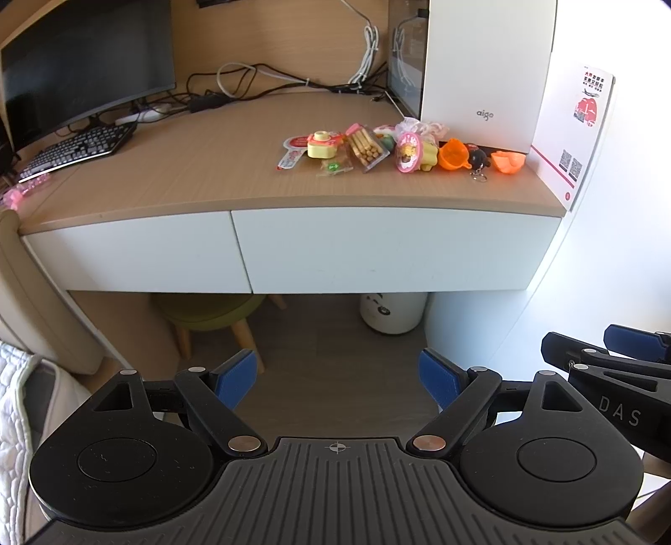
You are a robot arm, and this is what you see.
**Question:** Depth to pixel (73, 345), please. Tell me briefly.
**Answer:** That's 53.5 cm.

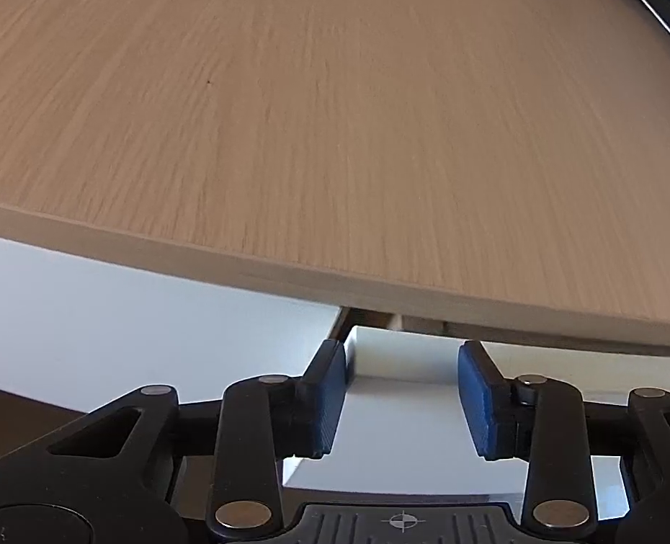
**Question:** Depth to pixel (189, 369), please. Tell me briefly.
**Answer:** That's 18.0 cm.

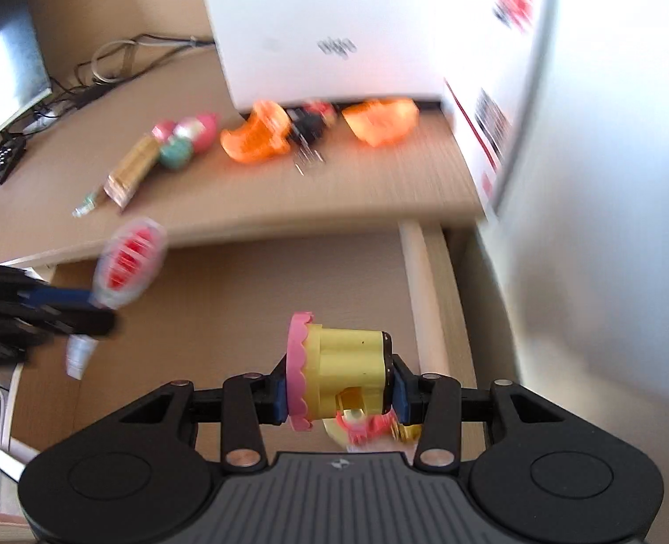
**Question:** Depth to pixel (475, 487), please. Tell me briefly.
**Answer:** That's 4.4 cm.

